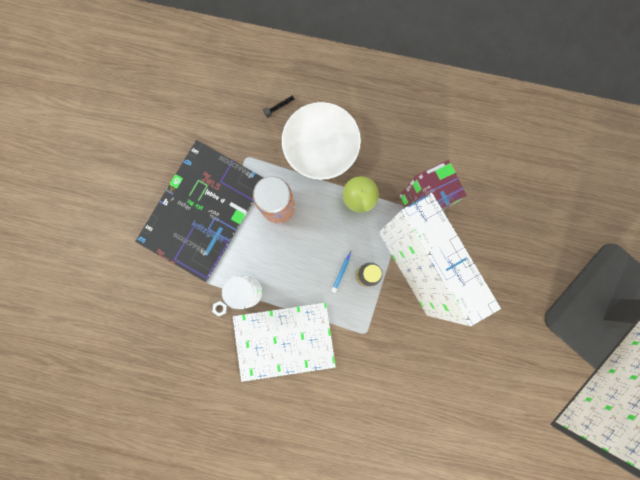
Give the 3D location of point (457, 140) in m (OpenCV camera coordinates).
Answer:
(0.283, -0.205, 1.106)

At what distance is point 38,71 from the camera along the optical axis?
1121 mm

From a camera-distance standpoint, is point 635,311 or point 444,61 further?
point 444,61

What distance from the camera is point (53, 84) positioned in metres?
1.119

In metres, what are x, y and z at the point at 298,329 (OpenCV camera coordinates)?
(-0.042, 0.176, 1.057)

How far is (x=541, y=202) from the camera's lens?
43.05 inches

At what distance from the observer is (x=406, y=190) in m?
1.019

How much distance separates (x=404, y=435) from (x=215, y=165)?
655 millimetres

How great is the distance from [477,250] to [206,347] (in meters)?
0.578

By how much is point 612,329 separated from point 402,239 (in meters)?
0.505

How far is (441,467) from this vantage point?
1.047m

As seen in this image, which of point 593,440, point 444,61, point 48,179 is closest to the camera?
point 593,440

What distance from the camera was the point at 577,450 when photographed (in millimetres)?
1049

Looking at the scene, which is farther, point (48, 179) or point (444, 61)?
point (444, 61)

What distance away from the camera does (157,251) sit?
1074mm

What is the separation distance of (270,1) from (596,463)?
5.245 feet

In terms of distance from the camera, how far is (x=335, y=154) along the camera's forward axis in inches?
43.28
